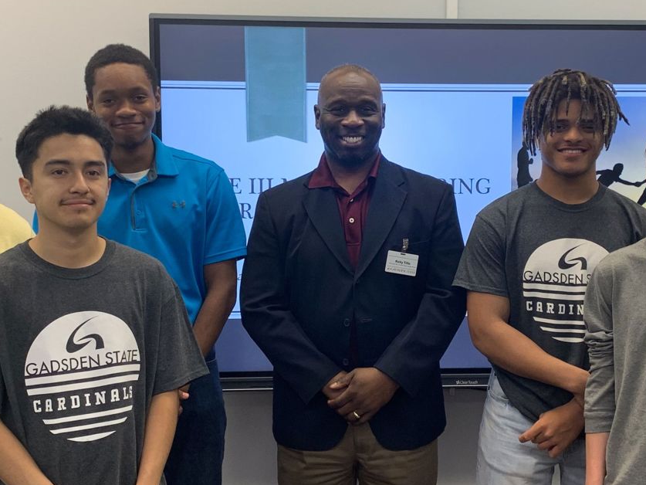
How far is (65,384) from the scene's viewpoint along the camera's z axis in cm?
157

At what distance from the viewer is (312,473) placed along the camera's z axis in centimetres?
212

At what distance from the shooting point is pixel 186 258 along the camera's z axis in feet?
7.03

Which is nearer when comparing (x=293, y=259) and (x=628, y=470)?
(x=628, y=470)

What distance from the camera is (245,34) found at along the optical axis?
8.77 ft

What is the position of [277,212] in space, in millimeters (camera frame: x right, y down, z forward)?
(-124, -81, 2166)

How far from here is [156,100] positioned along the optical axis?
2212 millimetres

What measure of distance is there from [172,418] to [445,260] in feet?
2.83

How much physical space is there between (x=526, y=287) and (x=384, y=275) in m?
0.39

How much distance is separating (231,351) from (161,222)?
0.75 m

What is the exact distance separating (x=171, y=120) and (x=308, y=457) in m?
1.26

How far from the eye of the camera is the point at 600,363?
1608 millimetres

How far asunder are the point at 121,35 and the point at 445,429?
1.84 metres

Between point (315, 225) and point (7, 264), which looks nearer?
point (7, 264)

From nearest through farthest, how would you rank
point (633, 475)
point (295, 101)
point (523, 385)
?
point (633, 475) → point (523, 385) → point (295, 101)

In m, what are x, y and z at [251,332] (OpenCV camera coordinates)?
(-0.20, 0.25, 2.14)

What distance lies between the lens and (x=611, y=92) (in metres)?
1.99

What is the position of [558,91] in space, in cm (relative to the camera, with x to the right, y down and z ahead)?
(61, -39, 196)

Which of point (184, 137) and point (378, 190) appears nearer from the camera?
point (378, 190)

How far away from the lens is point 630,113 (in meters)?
2.65

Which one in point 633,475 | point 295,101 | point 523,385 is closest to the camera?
point 633,475

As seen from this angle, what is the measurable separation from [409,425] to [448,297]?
1.21 ft

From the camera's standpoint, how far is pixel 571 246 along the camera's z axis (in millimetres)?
1897
